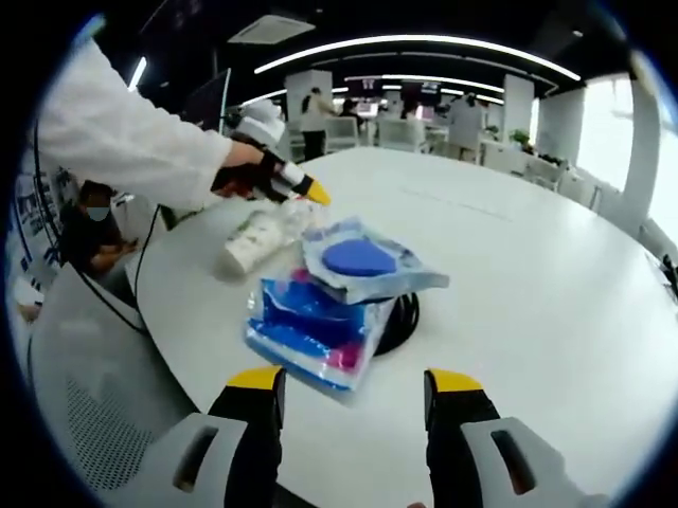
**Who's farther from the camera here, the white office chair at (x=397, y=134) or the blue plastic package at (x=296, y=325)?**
The white office chair

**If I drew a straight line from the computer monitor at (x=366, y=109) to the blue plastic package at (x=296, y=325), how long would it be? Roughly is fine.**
146 inches

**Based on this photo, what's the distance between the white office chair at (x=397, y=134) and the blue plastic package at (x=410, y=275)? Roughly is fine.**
105 inches

